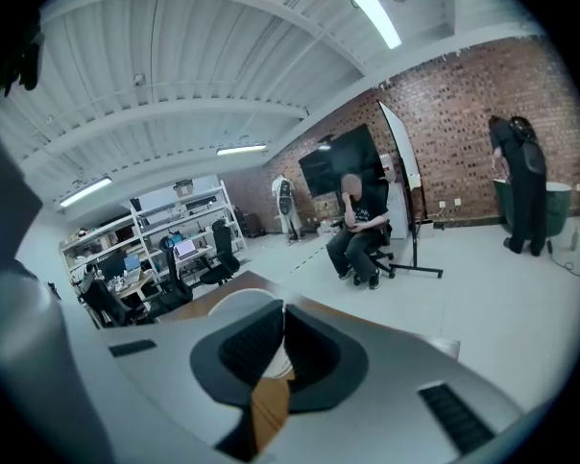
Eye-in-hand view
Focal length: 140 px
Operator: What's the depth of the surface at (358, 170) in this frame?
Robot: 172 cm
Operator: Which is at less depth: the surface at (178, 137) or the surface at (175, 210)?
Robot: The surface at (178, 137)
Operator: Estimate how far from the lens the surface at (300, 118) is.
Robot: 285 cm
